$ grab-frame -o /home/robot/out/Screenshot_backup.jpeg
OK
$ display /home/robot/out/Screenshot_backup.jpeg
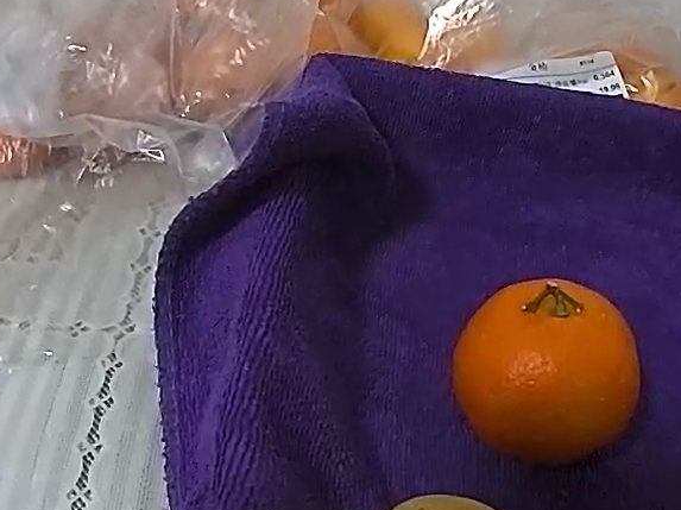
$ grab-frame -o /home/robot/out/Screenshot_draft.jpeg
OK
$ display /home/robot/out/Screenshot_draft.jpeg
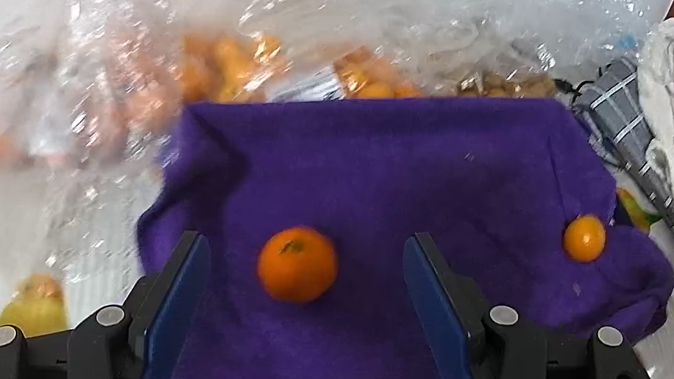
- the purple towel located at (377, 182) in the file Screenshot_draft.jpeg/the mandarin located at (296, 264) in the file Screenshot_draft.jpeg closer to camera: the mandarin
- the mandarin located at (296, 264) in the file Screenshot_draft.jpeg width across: 4.3 cm
